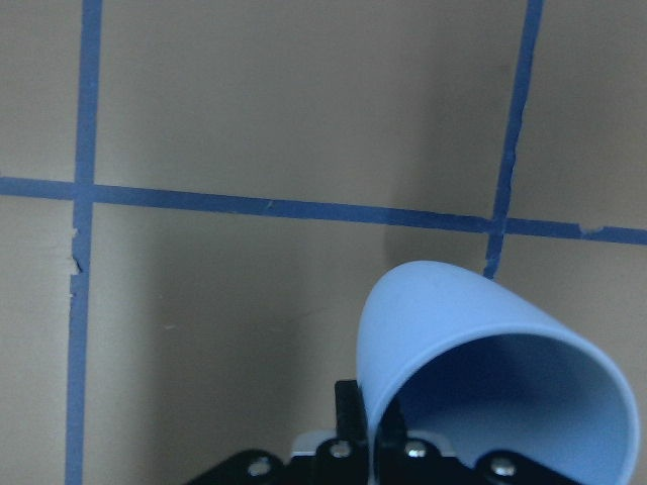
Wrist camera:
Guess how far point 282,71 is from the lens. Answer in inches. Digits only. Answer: 9.8
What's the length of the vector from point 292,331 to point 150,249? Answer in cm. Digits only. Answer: 9.3
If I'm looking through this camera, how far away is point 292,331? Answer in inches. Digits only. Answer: 10.8
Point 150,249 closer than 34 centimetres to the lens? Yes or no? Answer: Yes.
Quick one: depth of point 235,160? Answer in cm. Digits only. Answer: 25.5
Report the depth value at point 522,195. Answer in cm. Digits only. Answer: 27.6
